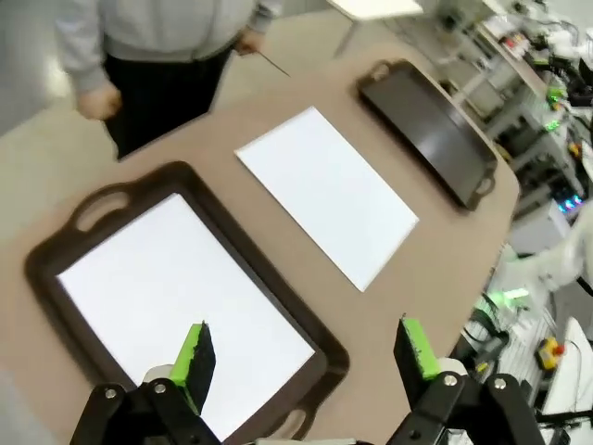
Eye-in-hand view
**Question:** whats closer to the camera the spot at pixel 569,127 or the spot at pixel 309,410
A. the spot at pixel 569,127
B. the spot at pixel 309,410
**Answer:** B.

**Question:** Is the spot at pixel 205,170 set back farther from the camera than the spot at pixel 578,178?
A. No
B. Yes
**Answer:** A.

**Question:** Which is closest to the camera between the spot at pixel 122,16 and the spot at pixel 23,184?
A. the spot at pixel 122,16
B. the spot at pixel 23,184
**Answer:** A.

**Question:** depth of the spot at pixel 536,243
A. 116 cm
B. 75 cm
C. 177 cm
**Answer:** C.

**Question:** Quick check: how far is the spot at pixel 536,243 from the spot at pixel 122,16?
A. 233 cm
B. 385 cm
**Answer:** A.

